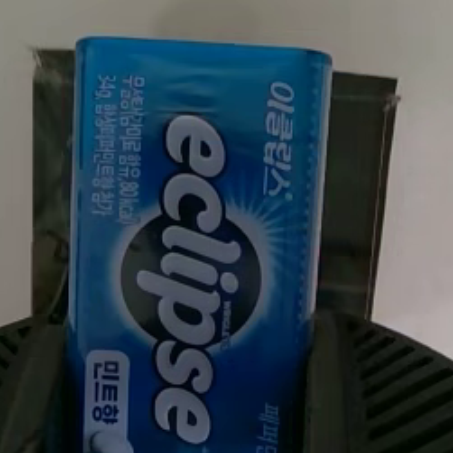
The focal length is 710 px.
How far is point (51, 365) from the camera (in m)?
0.108
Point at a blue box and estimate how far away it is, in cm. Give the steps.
Position in the image: (201, 139)
Edge pixels: (70, 280), (312, 294)
Size in the image = √((312 − 70)² + (294 − 280)²) = 242 px
Actual size ≈ 3.8 cm
Distance = focal length × actual size ÷ size in the image = 710 × 3.8 ÷ 242 = 11.1 cm
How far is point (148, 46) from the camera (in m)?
0.104
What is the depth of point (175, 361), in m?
0.110
